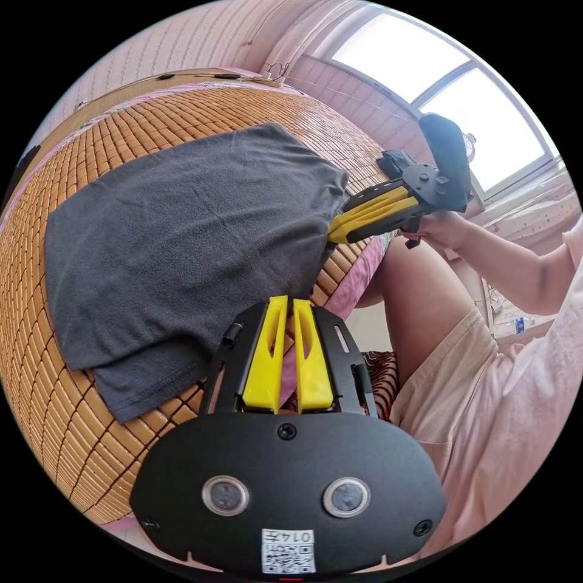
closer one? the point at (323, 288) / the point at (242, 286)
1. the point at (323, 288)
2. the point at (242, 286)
2. the point at (242, 286)
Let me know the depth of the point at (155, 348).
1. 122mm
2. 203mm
1. 122mm
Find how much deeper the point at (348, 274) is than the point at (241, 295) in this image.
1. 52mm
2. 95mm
2. 95mm
